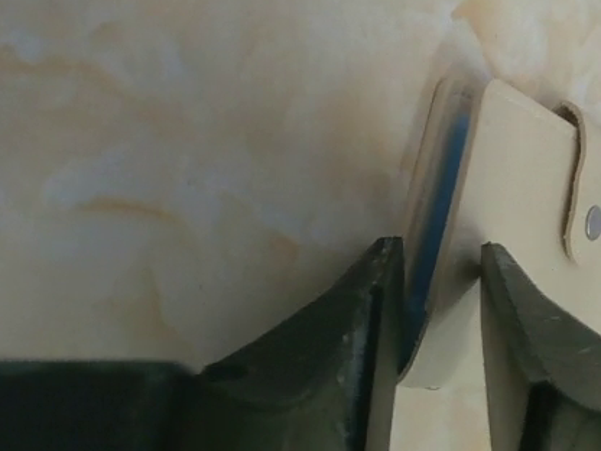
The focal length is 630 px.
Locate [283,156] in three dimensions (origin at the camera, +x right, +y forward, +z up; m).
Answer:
(-0.003, 0.133, 0.014)

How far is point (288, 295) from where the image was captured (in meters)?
0.140

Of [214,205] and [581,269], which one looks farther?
[581,269]

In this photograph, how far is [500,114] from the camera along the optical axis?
0.148 m

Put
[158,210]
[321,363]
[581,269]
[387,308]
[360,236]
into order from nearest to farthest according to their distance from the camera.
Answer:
[321,363] → [387,308] → [158,210] → [360,236] → [581,269]

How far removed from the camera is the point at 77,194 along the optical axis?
4.43 inches

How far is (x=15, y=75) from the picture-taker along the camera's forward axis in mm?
104

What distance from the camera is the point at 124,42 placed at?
0.367 feet

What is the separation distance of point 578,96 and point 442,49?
66 millimetres

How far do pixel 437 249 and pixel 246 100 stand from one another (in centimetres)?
6.1

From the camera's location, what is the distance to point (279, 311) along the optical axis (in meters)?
0.139

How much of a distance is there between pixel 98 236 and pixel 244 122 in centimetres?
3.3

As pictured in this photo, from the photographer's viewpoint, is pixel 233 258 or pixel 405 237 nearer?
pixel 233 258

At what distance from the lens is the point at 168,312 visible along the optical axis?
4.93 inches

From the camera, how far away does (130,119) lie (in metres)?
0.115

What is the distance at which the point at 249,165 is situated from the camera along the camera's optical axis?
0.423 ft

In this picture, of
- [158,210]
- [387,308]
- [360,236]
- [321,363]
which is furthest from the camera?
[360,236]

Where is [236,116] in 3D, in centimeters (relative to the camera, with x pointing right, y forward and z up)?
(-1.2, 12.5, 2.1)

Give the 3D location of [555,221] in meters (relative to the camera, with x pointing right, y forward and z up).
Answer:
(0.072, 0.167, 0.001)

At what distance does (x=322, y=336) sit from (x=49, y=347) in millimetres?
50

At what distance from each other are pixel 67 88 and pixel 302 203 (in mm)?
50

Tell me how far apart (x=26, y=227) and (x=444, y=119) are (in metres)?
0.096
